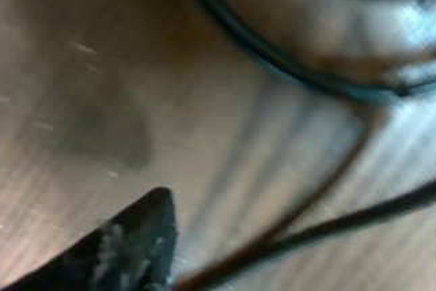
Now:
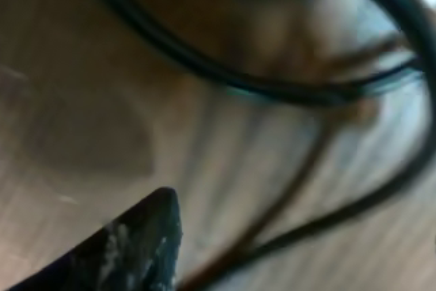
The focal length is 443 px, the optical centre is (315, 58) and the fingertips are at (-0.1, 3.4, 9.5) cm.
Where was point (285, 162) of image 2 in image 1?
[326, 156]
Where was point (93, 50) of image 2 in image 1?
[161, 32]
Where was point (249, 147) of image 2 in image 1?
[294, 137]
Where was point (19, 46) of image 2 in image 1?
[92, 23]
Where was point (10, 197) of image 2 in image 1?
[59, 168]
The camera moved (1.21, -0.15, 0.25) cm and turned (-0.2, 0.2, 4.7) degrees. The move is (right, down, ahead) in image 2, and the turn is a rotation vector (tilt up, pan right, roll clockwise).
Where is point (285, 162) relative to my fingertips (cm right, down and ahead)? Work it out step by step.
Match in image 1: (326, 156)
Lens distortion: small
Corrected for the turn = (326, 156) rotated by (0.2, -0.2, -4.7) degrees = (332, 153)
Disparity in x = 332 - 285 = 47 px
Pixels from centre = 332 - 315 = 17 px
Depth = (focal length * move right - pixels from centre * move ahead) / disparity = (443 * 1.21 - 17 * 0.25) / 47 = (536.03 - 4.25) / 47 = 531.78 / 47 = 11.3 cm
Right of the camera = (x - centre x) * depth / focal length = (285 - 315) * 11.3 / 443 = -0.8 cm
Down from the camera = (y - centre y) * depth / focal length = (162 - 58) * 11.3 / 443 = 2.7 cm
Offset = (right, down, depth) - fingertips = (-0.8, 2.7, 11.3) - (-0.1, 3.4, 9.5) = (-0.7, -0.7, 1.8) cm
Between the fingers? no
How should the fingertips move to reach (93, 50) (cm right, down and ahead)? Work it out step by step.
Match in image 1: (161, 32)
Lens distortion: small
Corrected for the turn = (161, 32) rotated by (0.2, -0.2, -4.7) degrees = (158, 43)
Disparity in x = 158 - 93 = 65 px
Pixels from centre = 158 - 315 = -157 px
Depth = (focal length * move right - pixels from centre * move ahead) / disparity = (443 * 1.21 - (-157) * 0.25) / 65 = (536.03 - (-39.25)) / 65 = 575.28 / 65 = 8.9 cm
Right of the camera = (x - centre x) * depth / focal length = (93 - 315) * 8.9 / 443 = -4.5 cm
Down from the camera = (y - centre y) * depth / focal length = (50 - 58) * 8.9 / 443 = -0.2 cm
Offset = (right, down, depth) - fingertips = (-4.5, -0.2, 8.9) - (-0.1, 3.4, 9.5) = (-4.4, -3.6, -0.6) cm
Between the fingers? no
